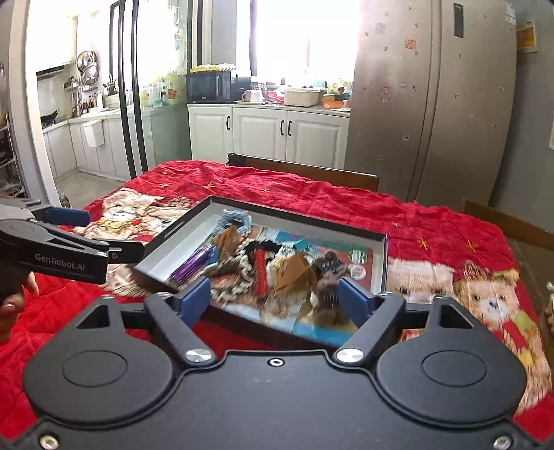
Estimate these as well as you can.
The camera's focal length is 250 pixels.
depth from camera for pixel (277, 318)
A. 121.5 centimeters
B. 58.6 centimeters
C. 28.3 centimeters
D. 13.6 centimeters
C. 28.3 centimeters
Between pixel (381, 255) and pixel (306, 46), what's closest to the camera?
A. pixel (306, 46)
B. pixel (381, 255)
B. pixel (381, 255)
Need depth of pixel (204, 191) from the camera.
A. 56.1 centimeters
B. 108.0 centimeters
A. 56.1 centimeters
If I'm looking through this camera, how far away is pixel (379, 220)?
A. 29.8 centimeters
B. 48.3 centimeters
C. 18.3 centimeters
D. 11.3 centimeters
B. 48.3 centimeters
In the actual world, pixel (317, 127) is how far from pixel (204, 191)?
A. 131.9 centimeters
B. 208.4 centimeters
A. 131.9 centimeters
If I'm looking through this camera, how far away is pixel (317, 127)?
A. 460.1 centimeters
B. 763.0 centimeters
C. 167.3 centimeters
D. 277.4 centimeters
C. 167.3 centimeters
